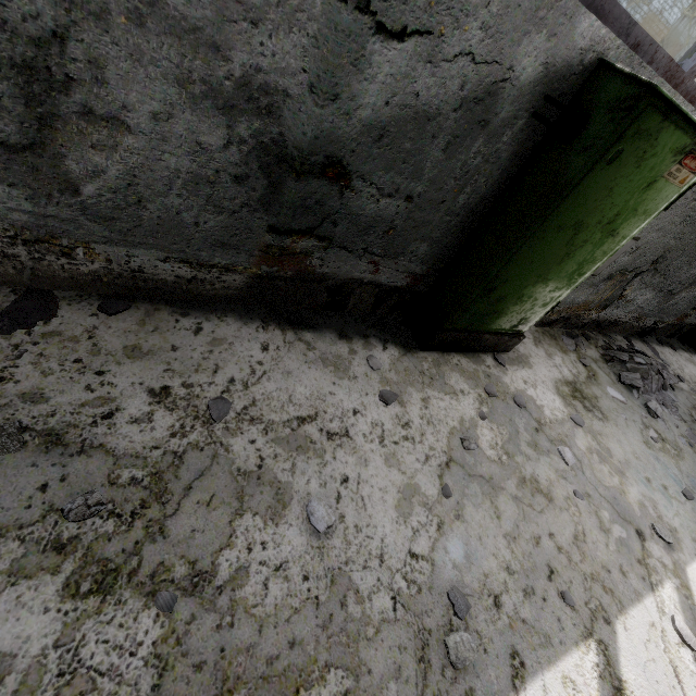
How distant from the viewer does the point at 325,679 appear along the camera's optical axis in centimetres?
171

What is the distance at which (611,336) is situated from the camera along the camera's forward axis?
6.12 metres

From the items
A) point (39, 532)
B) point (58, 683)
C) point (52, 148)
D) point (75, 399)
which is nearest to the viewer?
point (58, 683)

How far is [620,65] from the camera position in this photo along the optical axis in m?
2.35

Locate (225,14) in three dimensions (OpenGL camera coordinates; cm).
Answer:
(-56, 153, -160)

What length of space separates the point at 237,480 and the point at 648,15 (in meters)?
40.0

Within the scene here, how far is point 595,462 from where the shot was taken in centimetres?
366

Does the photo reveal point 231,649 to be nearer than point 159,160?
Yes

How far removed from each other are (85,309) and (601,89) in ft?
12.3

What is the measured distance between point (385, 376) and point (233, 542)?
181 cm

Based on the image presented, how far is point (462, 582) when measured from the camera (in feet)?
7.50

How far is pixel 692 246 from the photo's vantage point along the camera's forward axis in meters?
4.61

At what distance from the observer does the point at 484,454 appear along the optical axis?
10.2 ft

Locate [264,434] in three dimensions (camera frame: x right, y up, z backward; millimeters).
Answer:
(-570, -592, -2383)

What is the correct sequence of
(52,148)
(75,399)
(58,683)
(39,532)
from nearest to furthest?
(58,683) < (39,532) < (52,148) < (75,399)

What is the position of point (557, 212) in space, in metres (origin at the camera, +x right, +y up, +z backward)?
(1.58, 1.02, -2.62)

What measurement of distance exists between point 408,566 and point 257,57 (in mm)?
3010

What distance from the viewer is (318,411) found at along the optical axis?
105 inches

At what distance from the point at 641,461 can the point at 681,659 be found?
6.46 ft

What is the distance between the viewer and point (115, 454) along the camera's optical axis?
6.41ft

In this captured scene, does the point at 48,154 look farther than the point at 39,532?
Yes

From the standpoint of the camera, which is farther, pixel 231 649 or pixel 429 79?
pixel 429 79

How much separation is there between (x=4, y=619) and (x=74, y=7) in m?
2.55
